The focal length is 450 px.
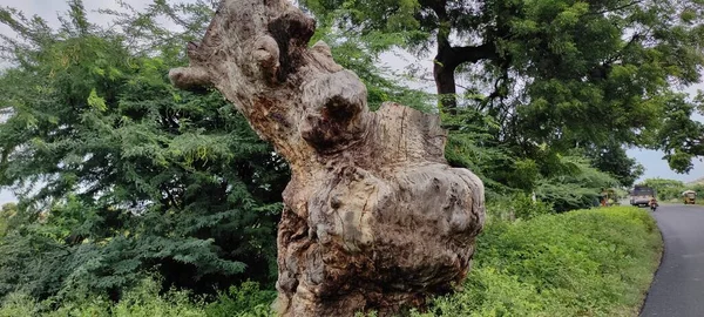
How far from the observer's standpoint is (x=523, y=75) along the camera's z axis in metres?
8.66

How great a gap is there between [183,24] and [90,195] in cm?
262

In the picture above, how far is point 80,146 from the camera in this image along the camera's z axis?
546 cm

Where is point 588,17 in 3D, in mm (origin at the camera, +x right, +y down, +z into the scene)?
(4143, -2478, 7816)

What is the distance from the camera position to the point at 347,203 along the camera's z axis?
12.1ft

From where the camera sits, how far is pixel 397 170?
4.19 metres

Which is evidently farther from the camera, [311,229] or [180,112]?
[180,112]

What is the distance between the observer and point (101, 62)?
5.53 metres

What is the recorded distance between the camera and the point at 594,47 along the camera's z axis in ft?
25.7

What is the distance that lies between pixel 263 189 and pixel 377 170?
8.68 feet

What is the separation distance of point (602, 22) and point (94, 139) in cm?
798

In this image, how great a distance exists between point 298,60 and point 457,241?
232cm

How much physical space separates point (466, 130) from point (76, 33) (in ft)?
19.2

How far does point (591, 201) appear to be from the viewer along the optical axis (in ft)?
69.3

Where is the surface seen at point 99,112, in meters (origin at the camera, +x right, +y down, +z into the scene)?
(-3.18, -0.58, 5.62)

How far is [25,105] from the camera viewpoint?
5.40 meters

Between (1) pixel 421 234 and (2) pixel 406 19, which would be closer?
(1) pixel 421 234

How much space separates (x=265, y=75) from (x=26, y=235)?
3.81 metres

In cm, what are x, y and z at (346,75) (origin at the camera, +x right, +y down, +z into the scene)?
(-5, -72, 390)

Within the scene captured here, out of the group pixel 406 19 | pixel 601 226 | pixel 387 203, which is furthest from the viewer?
pixel 601 226

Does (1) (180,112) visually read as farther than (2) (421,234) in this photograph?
Yes

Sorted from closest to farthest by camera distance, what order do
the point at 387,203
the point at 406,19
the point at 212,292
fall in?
the point at 387,203, the point at 212,292, the point at 406,19

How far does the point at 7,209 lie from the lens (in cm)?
599
